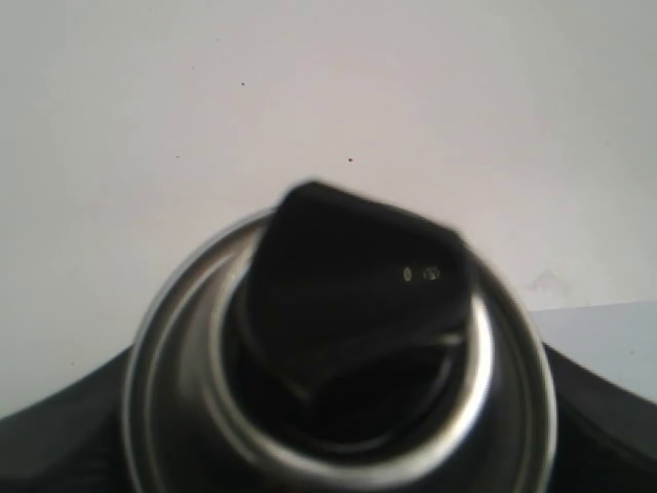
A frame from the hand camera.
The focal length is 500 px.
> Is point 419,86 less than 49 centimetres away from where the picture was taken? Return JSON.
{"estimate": true}
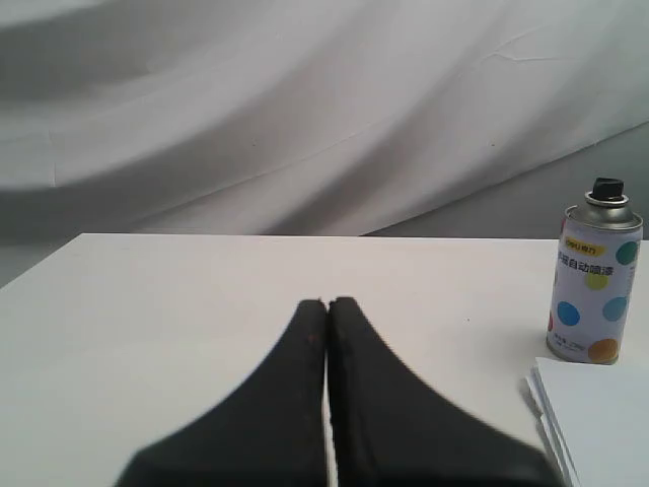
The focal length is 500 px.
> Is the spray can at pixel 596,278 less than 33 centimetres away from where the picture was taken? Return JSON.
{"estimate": false}
